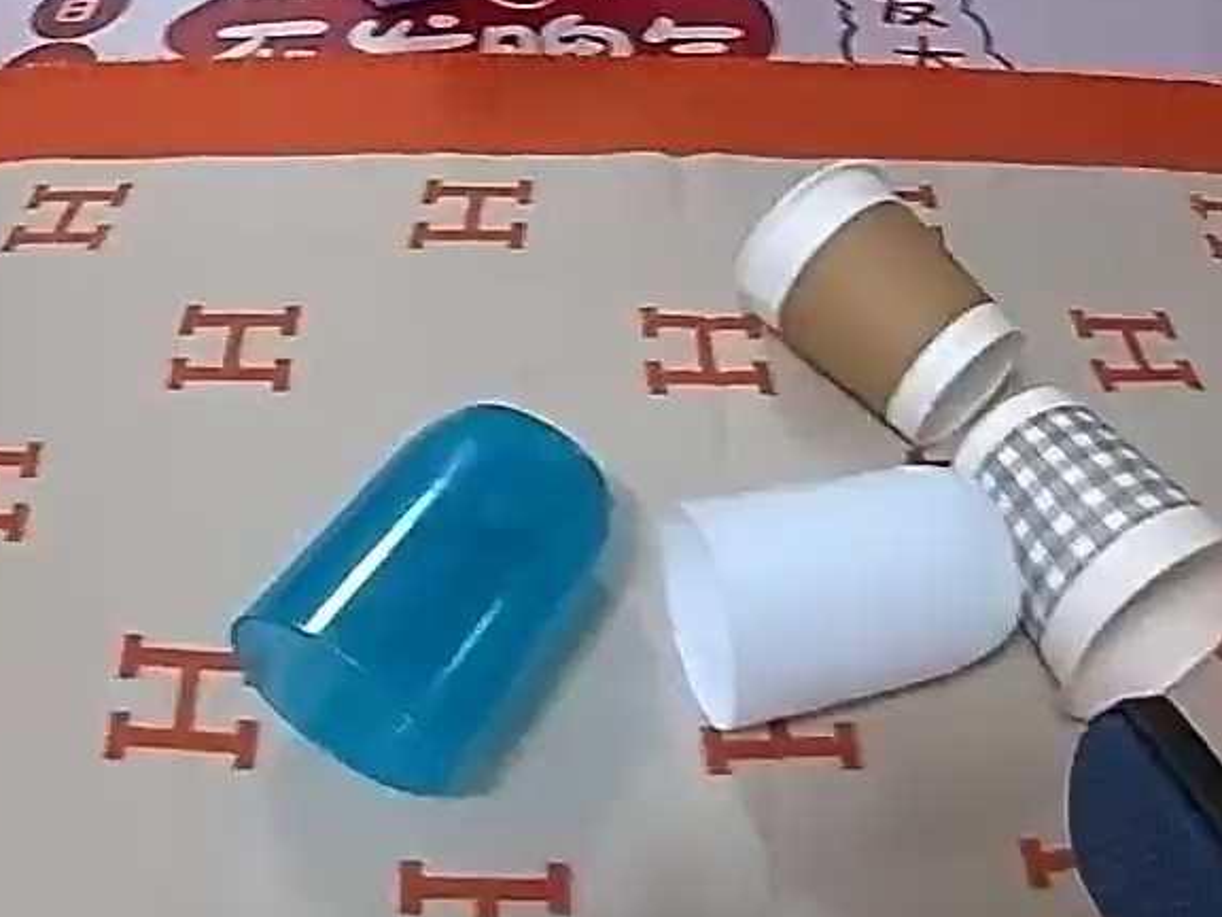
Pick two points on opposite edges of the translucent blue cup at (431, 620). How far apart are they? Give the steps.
Physical span ≈ 11.0 cm
Edges: (318, 743), (585, 455)
Apparent span = √((585 - 318)² + (743 - 455)²) = 393 px
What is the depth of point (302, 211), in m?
0.530
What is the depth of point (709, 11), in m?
0.646
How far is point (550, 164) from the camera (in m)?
0.550
